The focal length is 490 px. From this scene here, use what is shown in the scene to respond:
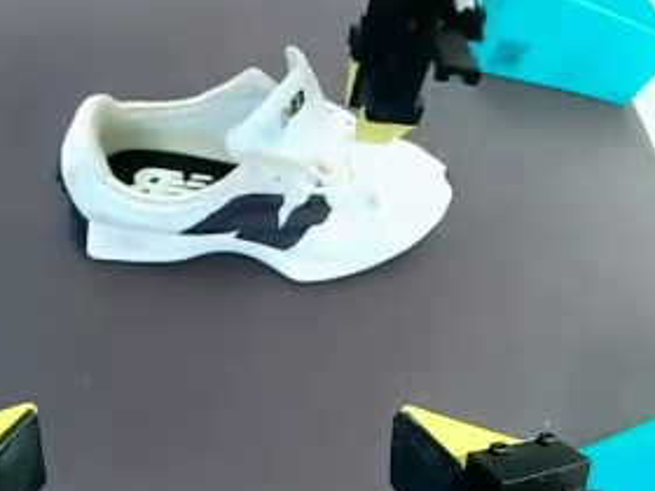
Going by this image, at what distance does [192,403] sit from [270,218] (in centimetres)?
13.7

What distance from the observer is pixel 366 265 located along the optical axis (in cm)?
37.5

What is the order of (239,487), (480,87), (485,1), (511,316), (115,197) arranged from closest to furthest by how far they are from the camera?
(115,197), (239,487), (511,316), (485,1), (480,87)

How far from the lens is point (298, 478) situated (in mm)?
318

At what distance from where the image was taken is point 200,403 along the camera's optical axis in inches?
12.58

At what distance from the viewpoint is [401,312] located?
1.274ft

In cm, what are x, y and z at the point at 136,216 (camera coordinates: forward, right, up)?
(29.7, -12.1, 1.9)

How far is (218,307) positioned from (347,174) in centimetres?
13.3

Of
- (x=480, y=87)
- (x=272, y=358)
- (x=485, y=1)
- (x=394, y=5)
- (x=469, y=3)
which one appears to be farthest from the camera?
(x=480, y=87)

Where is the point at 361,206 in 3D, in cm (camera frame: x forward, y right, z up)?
(34.0, 2.4, 2.6)

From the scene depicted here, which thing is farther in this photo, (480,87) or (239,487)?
(480,87)

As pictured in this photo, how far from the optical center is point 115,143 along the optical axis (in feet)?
1.005

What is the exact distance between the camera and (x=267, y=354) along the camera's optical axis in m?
0.346

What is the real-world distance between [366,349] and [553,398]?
19.0cm

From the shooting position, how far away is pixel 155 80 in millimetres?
412

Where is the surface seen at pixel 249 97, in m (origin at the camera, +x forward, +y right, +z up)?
(0.303, -0.048, 0.095)

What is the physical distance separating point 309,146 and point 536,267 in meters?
0.273

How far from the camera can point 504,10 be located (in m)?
0.453

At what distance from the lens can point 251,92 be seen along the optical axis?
300mm

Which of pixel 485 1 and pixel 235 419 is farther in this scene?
pixel 485 1

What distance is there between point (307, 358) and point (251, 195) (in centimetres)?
12.9

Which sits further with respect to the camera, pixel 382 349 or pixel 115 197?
pixel 382 349

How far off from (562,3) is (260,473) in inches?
20.17
